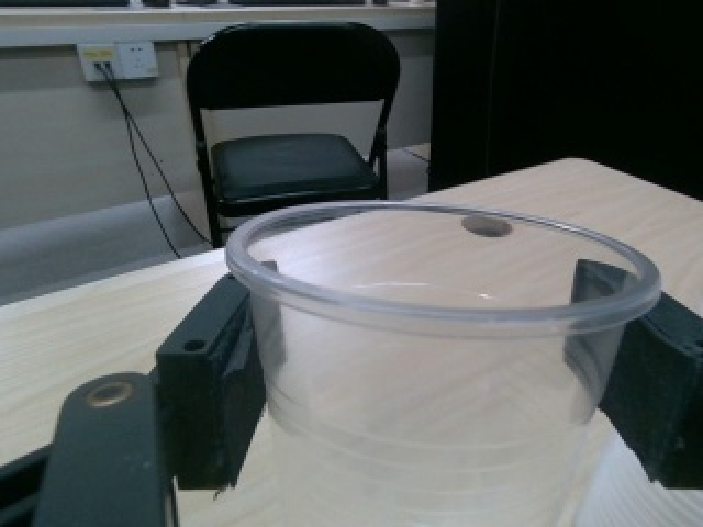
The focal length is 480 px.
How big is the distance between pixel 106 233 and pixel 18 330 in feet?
4.195

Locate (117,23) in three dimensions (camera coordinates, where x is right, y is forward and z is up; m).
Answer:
(-0.540, 1.121, 0.558)

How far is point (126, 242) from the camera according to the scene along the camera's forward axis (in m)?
1.449

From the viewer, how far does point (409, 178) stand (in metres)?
1.887

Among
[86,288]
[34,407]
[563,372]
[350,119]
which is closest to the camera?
[563,372]

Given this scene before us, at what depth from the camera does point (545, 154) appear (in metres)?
1.278

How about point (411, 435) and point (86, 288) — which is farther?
point (86, 288)

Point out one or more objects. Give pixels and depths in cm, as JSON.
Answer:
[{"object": "cup", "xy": [429, 363], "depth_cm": 5.8}]

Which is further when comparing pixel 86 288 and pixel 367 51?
pixel 367 51

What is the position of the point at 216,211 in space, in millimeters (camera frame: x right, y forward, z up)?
(-299, 1076, 115)

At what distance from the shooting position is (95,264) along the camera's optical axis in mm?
1350

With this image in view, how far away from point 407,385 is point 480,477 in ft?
0.059

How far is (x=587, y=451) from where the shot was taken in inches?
9.52

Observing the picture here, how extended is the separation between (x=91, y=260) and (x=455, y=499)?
1.500 m

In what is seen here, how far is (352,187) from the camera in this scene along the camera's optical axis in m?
1.108

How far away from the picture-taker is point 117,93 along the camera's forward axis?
1.172 m

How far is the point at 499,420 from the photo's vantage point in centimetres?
6.1

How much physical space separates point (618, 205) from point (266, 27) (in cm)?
67.9
